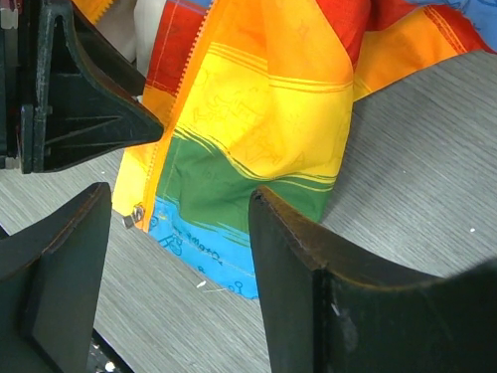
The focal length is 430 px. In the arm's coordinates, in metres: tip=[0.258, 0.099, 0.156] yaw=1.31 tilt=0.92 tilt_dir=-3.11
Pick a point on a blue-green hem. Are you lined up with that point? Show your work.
Blue-green hem: at (237, 197)
Spot straight below the gripper: (239, 172)
Offset right in the picture ~ -0.004 m
Offset up in the picture ~ -0.016 m
Picture right, in the arm's axes = (cos(yaw), sin(yaw)) = (cos(1.31), sin(1.31)) = (0.258, 0.966)
Picture up, in the arm's axes = (-sin(yaw), cos(yaw)) = (-0.966, 0.258)
Move = offset right * picture right + offset up * picture up = -0.004 * (0.258, 0.966) + (-0.016) * (-0.966, 0.258) = (0.014, -0.008) m
New position = tip + move = (0.258, 0.099) + (0.014, -0.008) = (0.272, 0.091) m
Length of the move = sqrt(0.014**2 + (-0.008)**2) = 0.016 m
Lined up (within 0.02 m)? 0.016 < 0.02, so yes
